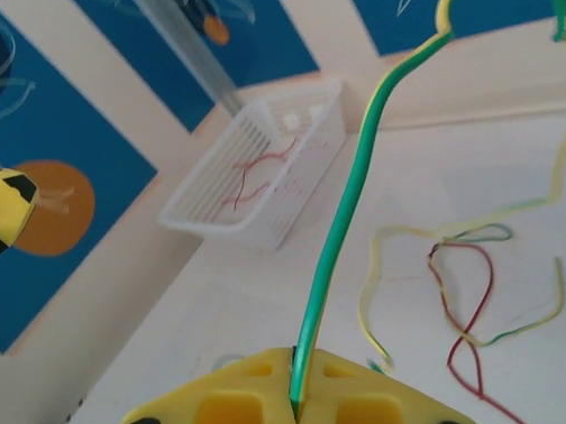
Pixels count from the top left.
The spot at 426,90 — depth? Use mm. 699
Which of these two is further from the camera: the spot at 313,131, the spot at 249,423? spot at 313,131
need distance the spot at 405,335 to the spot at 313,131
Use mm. 358
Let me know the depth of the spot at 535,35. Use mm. 542
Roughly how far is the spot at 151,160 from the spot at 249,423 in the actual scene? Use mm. 852
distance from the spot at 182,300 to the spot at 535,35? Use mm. 661
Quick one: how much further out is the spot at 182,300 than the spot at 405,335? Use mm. 287
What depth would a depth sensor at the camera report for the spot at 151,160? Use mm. 875
